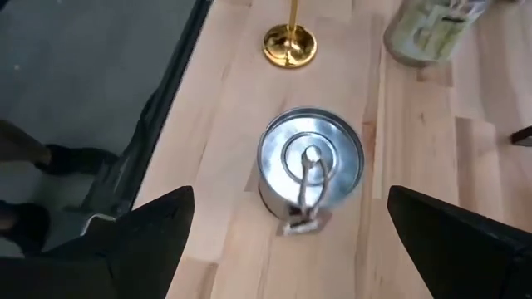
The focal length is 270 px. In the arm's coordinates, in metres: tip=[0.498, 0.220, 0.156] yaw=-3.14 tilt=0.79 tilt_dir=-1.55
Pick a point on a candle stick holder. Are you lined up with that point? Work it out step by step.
Candle stick holder: at (288, 42)
Where the gripper would land if lowered vertically: (286, 238)
Error right in the picture: about 0.007 m
Error up in the picture: about 0.224 m
Picture right, in the arm's axes = (cos(yaw), sin(yaw)) = (cos(-3.14), sin(-3.14)) = (-1.000, -0.002)
Picture up, in the arm's axes = (-sin(yaw), cos(yaw)) = (0.002, -1.000)
Move = error right * picture right + error up * picture up = 0.007 * (-1.000, -0.002) + 0.224 * (0.002, -1.000) = (-0.007, -0.224) m
Goal = tip + move = (0.498, 0.220) + (-0.007, -0.224) = (0.491, -0.004) m
Length of the move = sqrt((-0.007)^2 + (-0.224)^2) = 0.224 m
Lined up (within 0.02 m)? 0.224 >= 0.02, so no
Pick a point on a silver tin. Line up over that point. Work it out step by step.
Silver tin: at (307, 128)
Where the gripper would land if lowered vertically: (286, 238)
Error right in the picture: about 0.014 m
Error up in the picture: about 0.068 m
Picture right, in the arm's axes = (cos(yaw), sin(yaw)) = (cos(-3.14), sin(-3.14)) = (-1.000, -0.002)
Picture up, in the arm's axes = (-sin(yaw), cos(yaw)) = (0.002, -1.000)
Move = error right * picture right + error up * picture up = 0.014 * (-1.000, -0.002) + 0.068 * (0.002, -1.000) = (-0.014, -0.068) m
Goal = tip + move = (0.498, 0.220) + (-0.014, -0.068) = (0.484, 0.152) m
Length of the move = sqrt((-0.014)^2 + (-0.068)^2) = 0.069 m
Lined up to begin with (within 0.02 m)? 0.069 >= 0.02, so no
